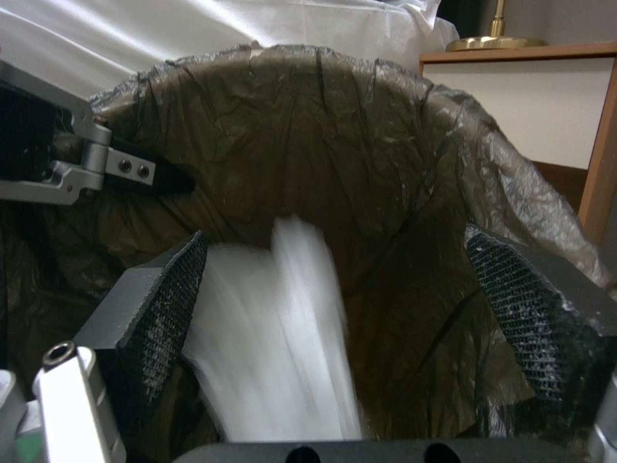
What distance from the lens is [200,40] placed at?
54.8cm

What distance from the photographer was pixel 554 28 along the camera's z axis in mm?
800

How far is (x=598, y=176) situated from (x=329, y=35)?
1.883 ft

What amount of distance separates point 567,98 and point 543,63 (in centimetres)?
6.6

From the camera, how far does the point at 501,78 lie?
650 mm

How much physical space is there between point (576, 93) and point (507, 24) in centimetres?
40.1

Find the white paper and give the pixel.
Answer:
[283,335]

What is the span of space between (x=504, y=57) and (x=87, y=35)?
74.4cm

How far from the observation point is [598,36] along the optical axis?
742mm

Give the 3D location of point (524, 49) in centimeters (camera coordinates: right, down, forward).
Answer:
(41.8, -26.8, 60.3)

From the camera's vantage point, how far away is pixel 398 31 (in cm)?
75.9

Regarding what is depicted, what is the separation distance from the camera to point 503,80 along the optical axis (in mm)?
649

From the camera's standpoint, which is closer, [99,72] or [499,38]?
[99,72]

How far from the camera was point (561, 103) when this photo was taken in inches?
23.14

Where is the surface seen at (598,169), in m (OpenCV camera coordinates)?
(0.554, -0.092, 0.596)

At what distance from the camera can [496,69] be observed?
654 millimetres
